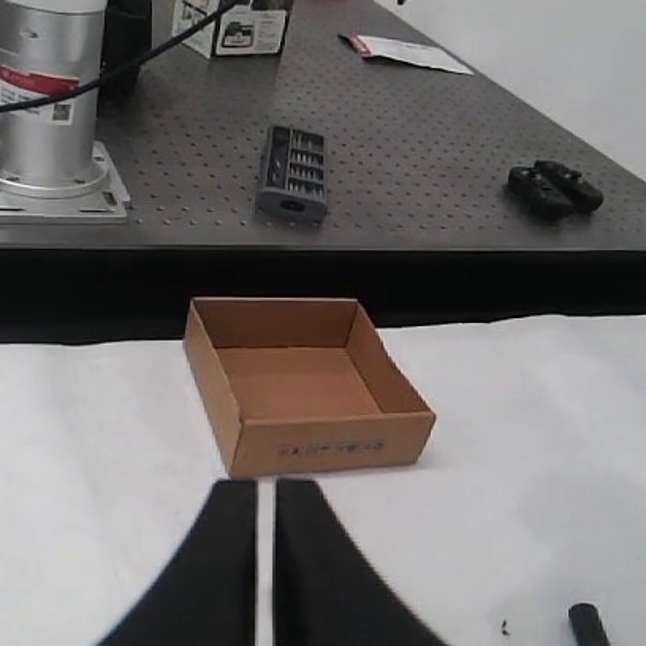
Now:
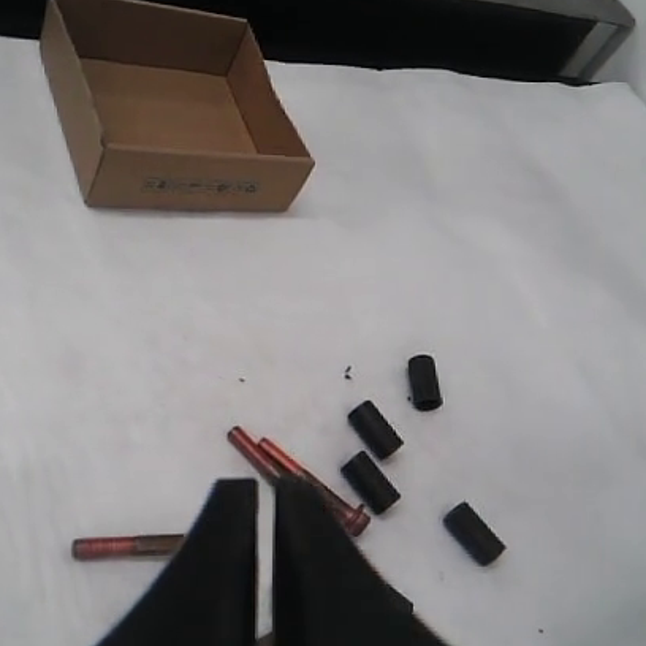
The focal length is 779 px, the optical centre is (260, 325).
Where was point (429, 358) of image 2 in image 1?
[591, 607]
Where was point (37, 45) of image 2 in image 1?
[181, 343]
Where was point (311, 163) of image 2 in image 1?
[432, 417]
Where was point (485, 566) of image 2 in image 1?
out of view
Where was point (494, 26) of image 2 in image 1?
[595, 269]
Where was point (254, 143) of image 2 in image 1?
[377, 403]
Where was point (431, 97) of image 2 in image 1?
[544, 341]
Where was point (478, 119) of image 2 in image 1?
[597, 356]
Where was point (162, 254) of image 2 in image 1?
hidden
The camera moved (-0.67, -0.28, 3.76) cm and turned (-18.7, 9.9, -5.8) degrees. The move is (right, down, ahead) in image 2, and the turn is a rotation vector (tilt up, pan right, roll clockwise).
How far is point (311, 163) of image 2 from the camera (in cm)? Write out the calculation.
In image 1: (432, 417)
Lens distortion: small
Corrected for the turn = (432, 417) rotated by (18.7, -9.9, 5.8) degrees = (298, 171)
Disparity in x = 298 - 311 = -13 px
Pixels from centre = 298 - 260 = 38 px
Depth = (focal length · move right - pixels from centre · move ahead) / disparity = (779 · (-0.67) - 38 · 3.76) / (-13) = (-521.93 - 142.88) / (-13) = -664.81 / (-13) = 51.1 cm
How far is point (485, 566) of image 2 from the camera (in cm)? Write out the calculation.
In image 1: out of view, so can't triangulate
Depth by eye ≈ 44.6 cm
